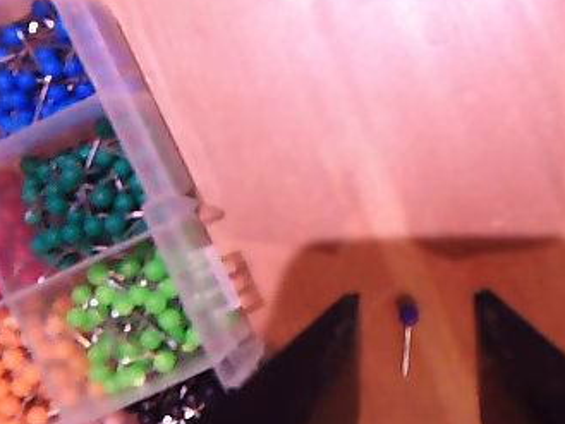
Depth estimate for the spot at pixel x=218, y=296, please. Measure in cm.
14.0
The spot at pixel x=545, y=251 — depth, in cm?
14.0
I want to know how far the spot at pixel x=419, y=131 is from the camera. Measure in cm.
14.3
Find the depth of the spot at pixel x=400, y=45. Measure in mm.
142
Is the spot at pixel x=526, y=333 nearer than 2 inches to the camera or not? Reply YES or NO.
NO.
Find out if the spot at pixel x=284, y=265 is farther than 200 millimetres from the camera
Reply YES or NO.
NO.
